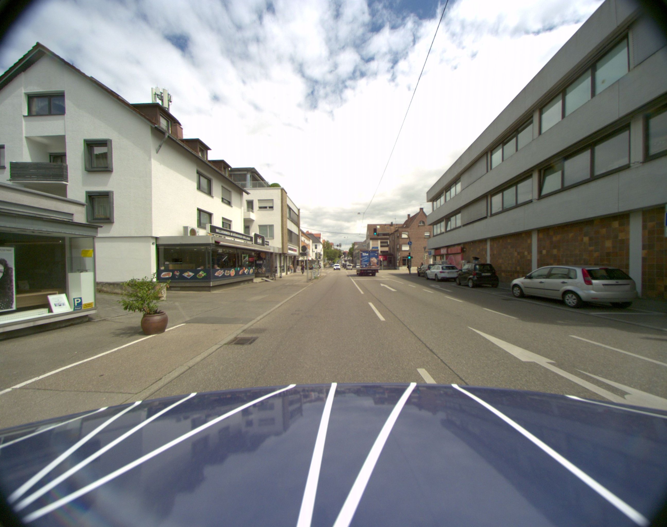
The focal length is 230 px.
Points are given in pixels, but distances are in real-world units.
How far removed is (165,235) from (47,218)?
26.1 feet

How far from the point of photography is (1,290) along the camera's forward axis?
183 inches

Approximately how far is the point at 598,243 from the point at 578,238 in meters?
0.96

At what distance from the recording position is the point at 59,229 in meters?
5.29

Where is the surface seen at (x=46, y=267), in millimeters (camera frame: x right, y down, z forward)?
(-7537, 28, 6125)

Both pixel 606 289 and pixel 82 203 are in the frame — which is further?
pixel 82 203

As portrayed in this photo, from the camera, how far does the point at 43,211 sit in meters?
5.57

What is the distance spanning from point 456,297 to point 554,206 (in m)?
7.02

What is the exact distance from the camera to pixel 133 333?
5696 mm

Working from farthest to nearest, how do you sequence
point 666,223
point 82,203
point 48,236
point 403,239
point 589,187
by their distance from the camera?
point 403,239 → point 82,203 → point 589,187 → point 666,223 → point 48,236

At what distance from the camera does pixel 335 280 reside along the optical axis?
2318 centimetres

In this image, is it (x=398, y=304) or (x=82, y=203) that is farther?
(x=82, y=203)

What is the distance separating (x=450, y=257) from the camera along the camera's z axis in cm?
2831

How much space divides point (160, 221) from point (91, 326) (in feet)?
27.9

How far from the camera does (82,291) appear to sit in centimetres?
584

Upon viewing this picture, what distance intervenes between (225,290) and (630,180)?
63.1 feet

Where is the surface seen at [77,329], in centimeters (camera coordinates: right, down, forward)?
(-642, 157, 585)

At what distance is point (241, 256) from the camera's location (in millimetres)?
19307

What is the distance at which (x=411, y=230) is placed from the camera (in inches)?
2168

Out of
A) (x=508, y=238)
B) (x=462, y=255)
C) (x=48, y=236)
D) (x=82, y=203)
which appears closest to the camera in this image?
(x=48, y=236)

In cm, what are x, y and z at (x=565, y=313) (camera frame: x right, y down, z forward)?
(778, 159, 791)

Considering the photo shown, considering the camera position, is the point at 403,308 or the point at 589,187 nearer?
the point at 403,308

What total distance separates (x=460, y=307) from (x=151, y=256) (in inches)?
595
